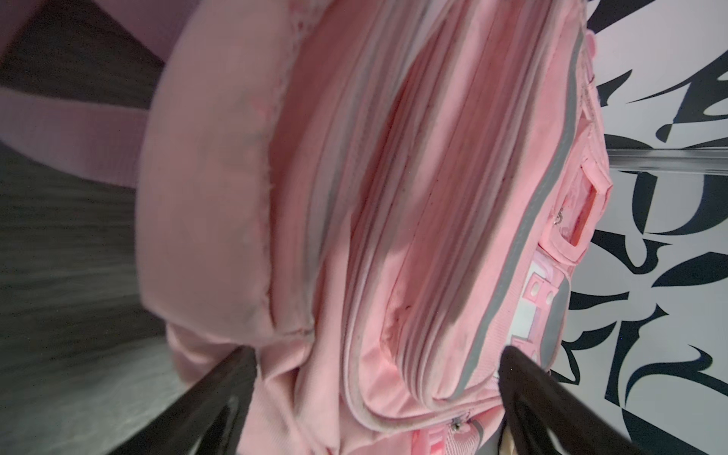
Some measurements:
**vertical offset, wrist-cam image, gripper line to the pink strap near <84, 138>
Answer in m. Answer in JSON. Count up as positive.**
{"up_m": 0.074}

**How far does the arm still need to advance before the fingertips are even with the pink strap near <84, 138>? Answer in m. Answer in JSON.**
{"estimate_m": 0.013}

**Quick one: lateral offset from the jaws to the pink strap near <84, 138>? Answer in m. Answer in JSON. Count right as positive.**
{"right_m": -0.081}

